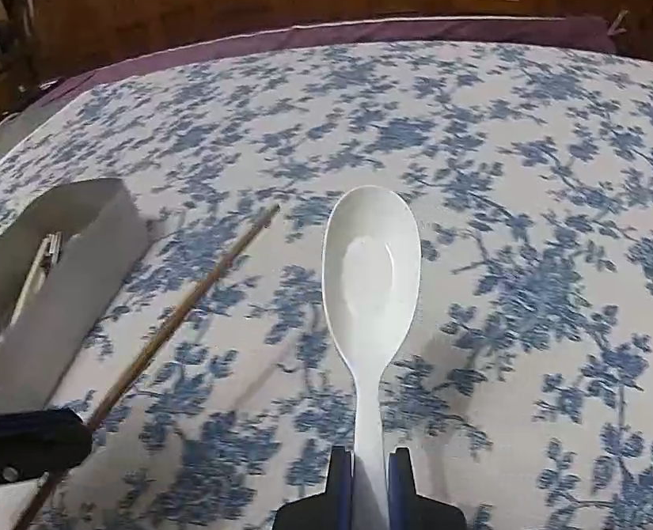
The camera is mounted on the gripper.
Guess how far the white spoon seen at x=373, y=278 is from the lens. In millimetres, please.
159 millimetres.
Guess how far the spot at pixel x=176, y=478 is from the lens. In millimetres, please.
213 millimetres.
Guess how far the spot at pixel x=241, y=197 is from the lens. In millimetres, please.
384 millimetres.
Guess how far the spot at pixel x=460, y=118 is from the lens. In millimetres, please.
415 millimetres.
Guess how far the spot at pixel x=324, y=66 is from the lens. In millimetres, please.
588 millimetres.
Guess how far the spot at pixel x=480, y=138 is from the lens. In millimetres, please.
383 millimetres.
